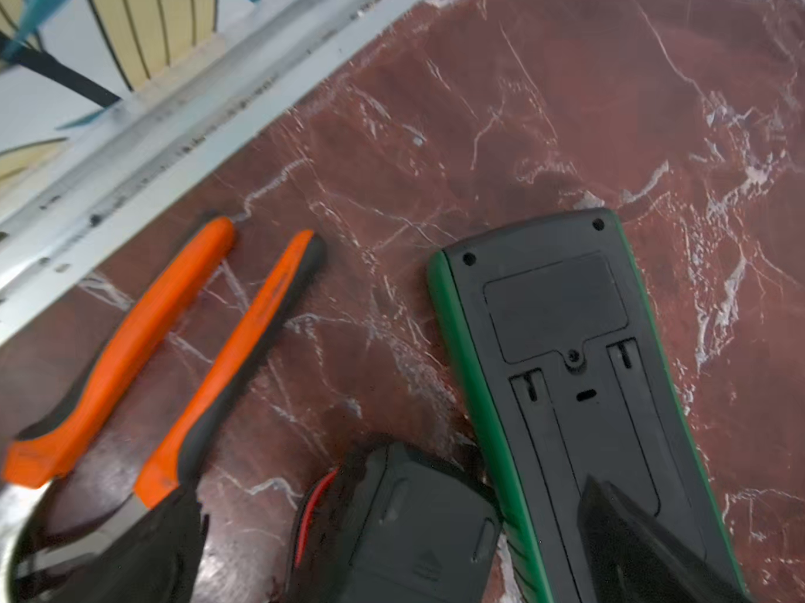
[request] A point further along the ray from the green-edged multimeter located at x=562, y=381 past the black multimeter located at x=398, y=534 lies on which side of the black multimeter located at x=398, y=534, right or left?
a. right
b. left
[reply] b
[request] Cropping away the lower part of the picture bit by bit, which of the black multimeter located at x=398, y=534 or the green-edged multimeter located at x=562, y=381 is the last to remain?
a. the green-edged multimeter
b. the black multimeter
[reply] a
